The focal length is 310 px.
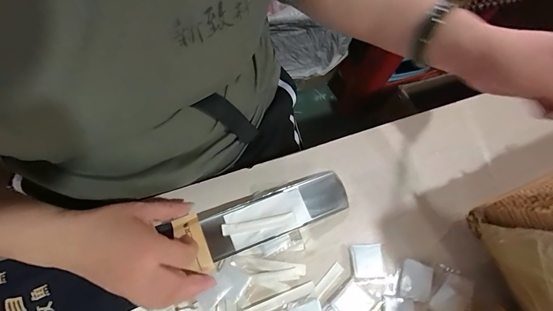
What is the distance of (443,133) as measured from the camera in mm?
453

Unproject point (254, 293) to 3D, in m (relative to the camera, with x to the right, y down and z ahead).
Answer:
(-0.027, 0.169, 0.377)

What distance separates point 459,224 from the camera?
411 millimetres

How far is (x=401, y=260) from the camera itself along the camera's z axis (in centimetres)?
39.5

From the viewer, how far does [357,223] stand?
0.408 m

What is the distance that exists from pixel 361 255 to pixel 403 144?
0.167m

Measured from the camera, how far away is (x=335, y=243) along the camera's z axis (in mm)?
401

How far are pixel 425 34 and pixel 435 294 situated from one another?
31.0cm

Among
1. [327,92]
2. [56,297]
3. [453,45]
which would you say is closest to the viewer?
[453,45]

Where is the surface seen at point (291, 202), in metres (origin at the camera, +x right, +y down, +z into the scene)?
(0.019, 0.059, 0.386)

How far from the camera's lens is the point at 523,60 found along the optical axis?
27.2cm

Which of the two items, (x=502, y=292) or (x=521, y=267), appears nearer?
(x=521, y=267)

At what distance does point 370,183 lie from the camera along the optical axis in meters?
0.422

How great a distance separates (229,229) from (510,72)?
32.6cm

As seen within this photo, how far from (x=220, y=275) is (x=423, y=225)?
0.897 ft

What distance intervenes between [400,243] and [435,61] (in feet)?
0.746

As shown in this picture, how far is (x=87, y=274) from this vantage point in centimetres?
29.7

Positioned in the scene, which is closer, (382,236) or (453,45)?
(453,45)

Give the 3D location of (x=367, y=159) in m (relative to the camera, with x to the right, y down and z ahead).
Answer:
(0.127, 0.006, 0.429)

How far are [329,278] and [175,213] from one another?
206 mm

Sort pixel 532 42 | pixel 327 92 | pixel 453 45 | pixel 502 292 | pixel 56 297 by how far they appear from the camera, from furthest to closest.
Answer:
pixel 327 92
pixel 502 292
pixel 56 297
pixel 453 45
pixel 532 42

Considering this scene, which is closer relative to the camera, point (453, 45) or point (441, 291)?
point (453, 45)

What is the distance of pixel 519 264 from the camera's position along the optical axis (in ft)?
1.091
